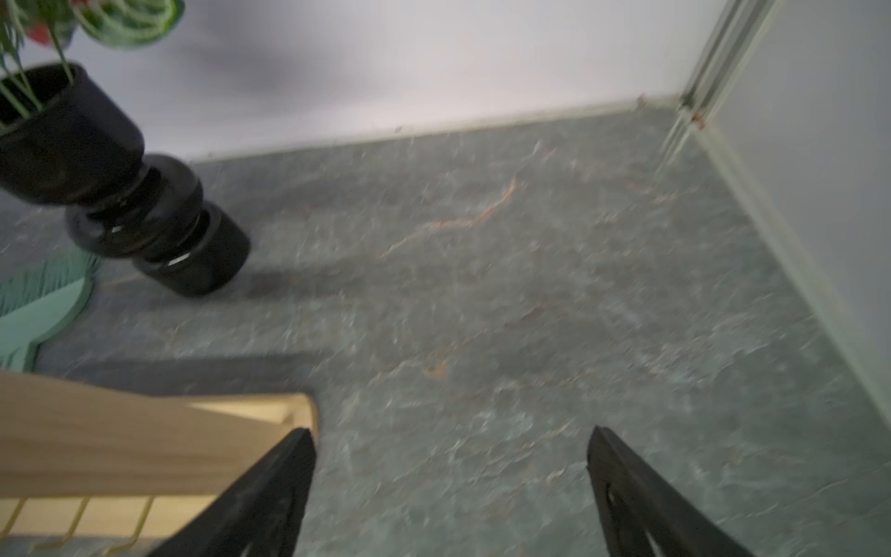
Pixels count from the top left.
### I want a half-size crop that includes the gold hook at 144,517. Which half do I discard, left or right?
Right

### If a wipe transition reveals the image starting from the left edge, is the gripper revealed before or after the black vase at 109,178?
After

